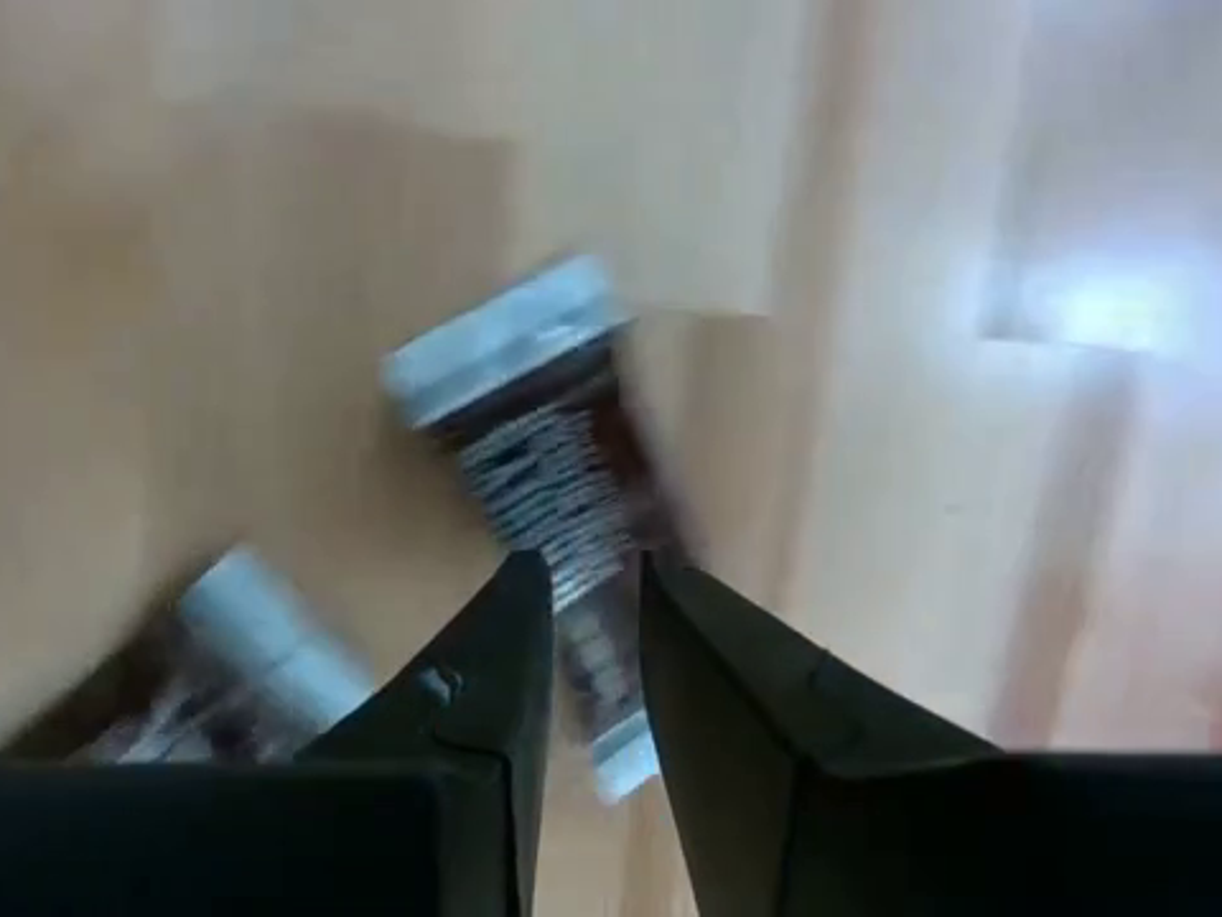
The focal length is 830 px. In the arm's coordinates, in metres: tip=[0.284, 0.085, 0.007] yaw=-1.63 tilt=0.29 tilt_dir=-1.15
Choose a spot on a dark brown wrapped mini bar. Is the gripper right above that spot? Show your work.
Dark brown wrapped mini bar: pixel (543, 497)
Going straight down, the gripper lands at: (580, 554)
Gap right in the image: about -0.006 m
Gap up in the image: about 0.010 m
Image right, in the arm's axes = (cos(yaw), sin(yaw)) = (cos(-1.63), sin(-1.63)) = (-0.059, -0.998)
Image up, in the arm's axes = (-sin(yaw), cos(yaw)) = (0.998, -0.059)
Move = gap right * image right + gap up * image up = -0.006 * (-0.059, -0.998) + 0.010 * (0.998, -0.059) = (0.010, 0.005) m
Goal = tip + move = (0.284, 0.085) + (0.010, 0.005) = (0.294, 0.090) m
Length of the move = sqrt(0.010^2 + 0.005^2) = 0.011 m
Lined up (within 0.02 m)? 0.011 < 0.02, so yes
